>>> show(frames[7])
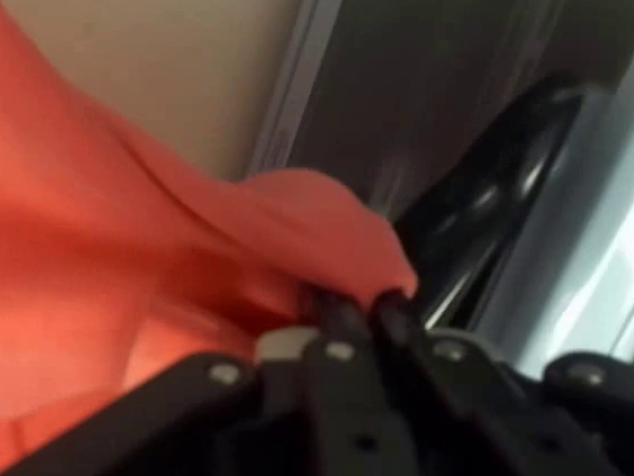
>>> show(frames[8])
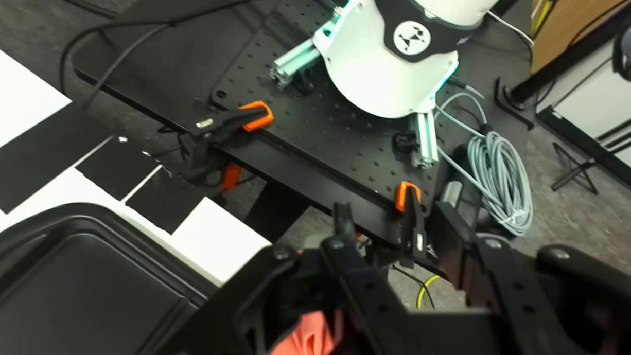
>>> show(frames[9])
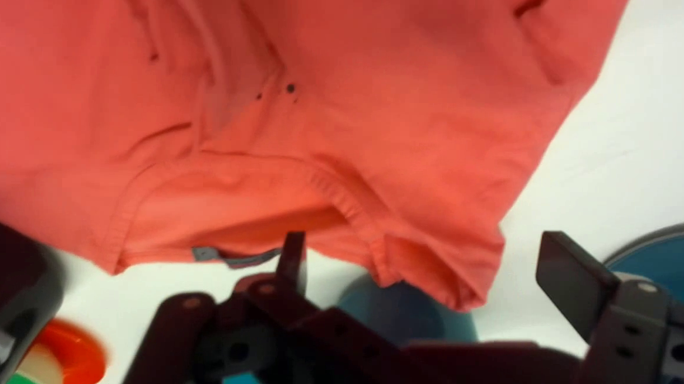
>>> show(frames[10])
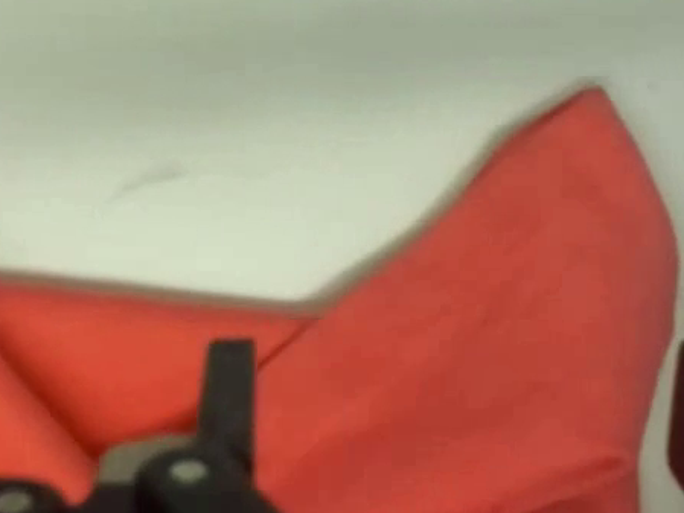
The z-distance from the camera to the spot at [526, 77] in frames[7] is 8.1 inches.
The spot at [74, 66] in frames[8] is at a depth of 16.0 inches.
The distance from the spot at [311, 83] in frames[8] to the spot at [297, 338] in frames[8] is 12.4 inches.
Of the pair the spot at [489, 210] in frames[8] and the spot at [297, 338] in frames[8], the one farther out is the spot at [489, 210] in frames[8].
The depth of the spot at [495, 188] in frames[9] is 8.9 inches.
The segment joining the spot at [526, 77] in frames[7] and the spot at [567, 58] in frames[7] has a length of 0.5 inches.
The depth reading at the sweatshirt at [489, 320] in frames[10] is 10.7 inches.
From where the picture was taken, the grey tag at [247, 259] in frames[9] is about 11.2 inches away.
